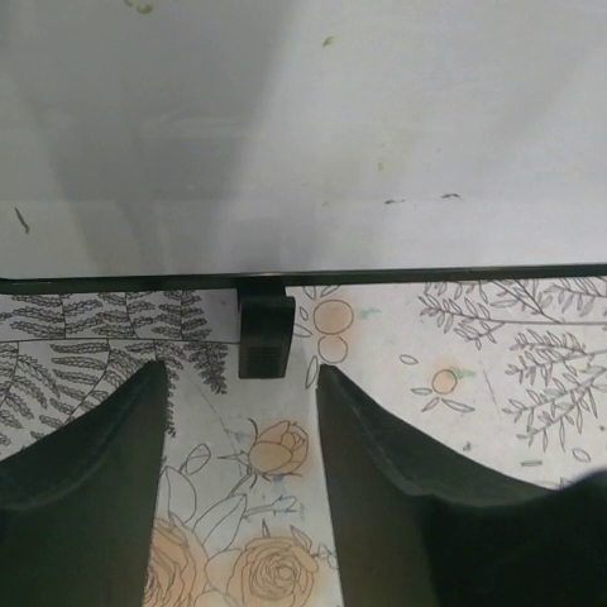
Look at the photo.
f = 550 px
**Question:** Fingertips: closer than 10 centimetres to the whiteboard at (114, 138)? Reply YES or NO.
**Answer:** YES

